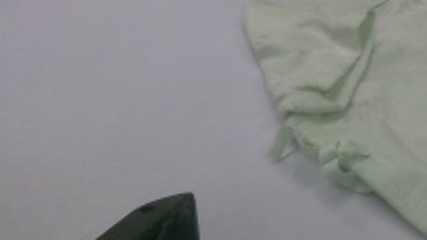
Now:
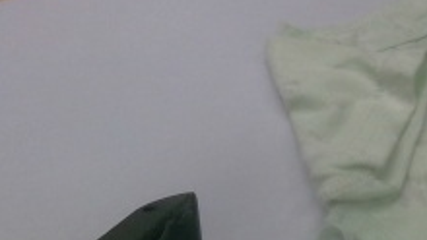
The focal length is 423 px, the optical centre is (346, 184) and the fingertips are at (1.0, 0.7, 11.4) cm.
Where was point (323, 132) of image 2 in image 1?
[284, 70]
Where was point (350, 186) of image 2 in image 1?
[302, 101]
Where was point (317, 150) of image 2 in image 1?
[279, 80]
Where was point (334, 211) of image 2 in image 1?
[290, 120]
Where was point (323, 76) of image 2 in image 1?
[287, 32]
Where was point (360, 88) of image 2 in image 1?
[317, 41]
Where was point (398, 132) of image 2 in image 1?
[345, 70]
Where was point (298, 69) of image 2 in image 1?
[267, 28]
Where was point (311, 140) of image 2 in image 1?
[275, 75]
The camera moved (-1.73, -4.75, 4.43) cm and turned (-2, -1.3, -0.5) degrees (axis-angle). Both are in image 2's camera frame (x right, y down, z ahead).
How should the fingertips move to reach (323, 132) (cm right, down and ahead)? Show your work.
Same point in image 1: (284, 70)
Lens distortion: small
Without the rotation = (284, 70) rotated by (2, 1.3, 0.5) degrees = (294, 54)
Disparity in y = 54 - 132 = -78 px
Pixels from centre = 54 - 184 = -130 px
Depth = (focal length * move down - pixels from centre * move ahead) / disparity = (423 * (-4.75) - (-130) * 4.43) / (-78) = (-2009.25 - (-575.9)) / (-78) = -1433.35 / (-78) = 18.4 cm
Right of the camera = (x - centre x) * depth / focal length = (323 - 346) * 18.4 / 423 = -1.0 cm
Down from the camera = (y - centre y) * depth / focal length = (132 - 184) * 18.4 / 423 = -2.3 cm
From the fingertips = (right, down, depth) - fingertips = (-1.0, -2.3, 18.4) - (1.0, 0.7, 11.4) = (-2.0, -3.0, 7.0) cm
Between the fingers? no
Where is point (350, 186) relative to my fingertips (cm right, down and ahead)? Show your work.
Same point in image 1: (302, 101)
Lens distortion: small
Without the rotation = (302, 101) rotated by (2, 1.3, 0.5) degrees = (312, 85)
Disparity in y = 85 - 186 = -101 px
Pixels from centre = 85 - 184 = -99 px
Depth = (focal length * move down - pixels from centre * move ahead) / disparity = (423 * (-4.75) - (-99) * 4.43) / (-101) = (-2009.25 - (-438.57)) / (-101) = -1570.68 / (-101) = 15.6 cm
Right of the camera = (x - centre x) * depth / focal length = (350 - 346) * 15.6 / 423 = 0.1 cm
Down from the camera = (y - centre y) * depth / focal length = (186 - 184) * 15.6 / 423 = 0.1 cm
From the fingertips = (right, down, depth) - fingertips = (0.1, 0.1, 15.6) - (1.0, 0.7, 11.4) = (-0.9, -0.6, 4.2) cm
Between the fingers? no
